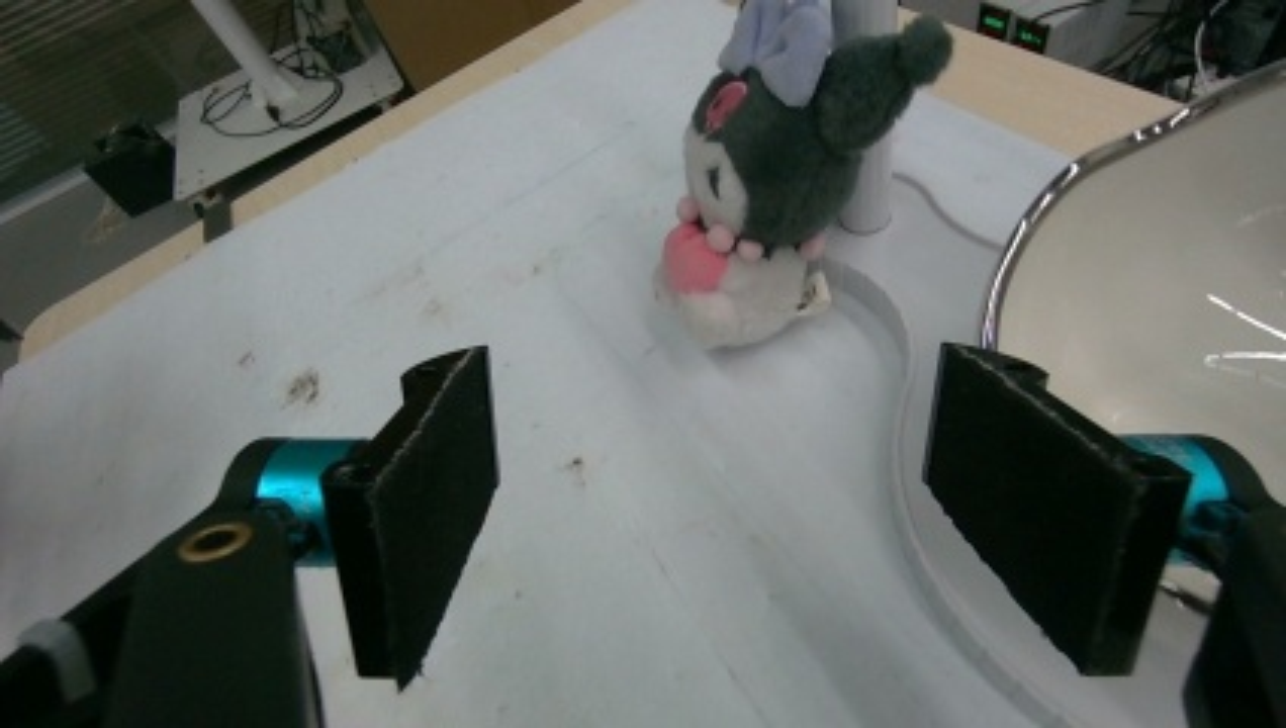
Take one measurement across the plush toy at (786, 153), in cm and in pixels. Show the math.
True size ≈ 10.2 cm
Edges: (697, 337), (838, 48)
Size in pixels = sqrt((838 - 697)^2 + (337 - 48)^2) = 322 px
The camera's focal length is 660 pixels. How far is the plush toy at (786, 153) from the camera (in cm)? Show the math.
Distance from the camera = focal length * true size / size in pixels = 660 * 10.2 / 322 = 20.9 cm
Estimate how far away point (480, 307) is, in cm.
32.0
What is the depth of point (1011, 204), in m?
0.26
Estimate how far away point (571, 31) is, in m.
0.50
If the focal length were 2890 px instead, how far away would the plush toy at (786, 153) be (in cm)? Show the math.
Distance from the camera = focal length * true size / size in pixels = 2890 * 10.2 / 322 = 91.5 cm
